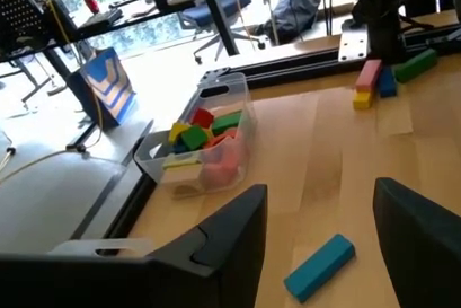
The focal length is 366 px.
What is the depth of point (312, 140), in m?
0.54
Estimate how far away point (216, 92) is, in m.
0.73
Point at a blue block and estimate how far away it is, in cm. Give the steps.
Position in the image: (318, 264)
Opposite edges: (290, 294), (349, 240)
Size in pixels = sqrt((349 - 290)**2 + (294 - 240)**2) = 80 px
Physical size ~ 7.8 cm
Depth = focal length * physical size / size in pixels = 366 * 7.8 / 80 = 35.7 cm
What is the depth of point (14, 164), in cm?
282.2
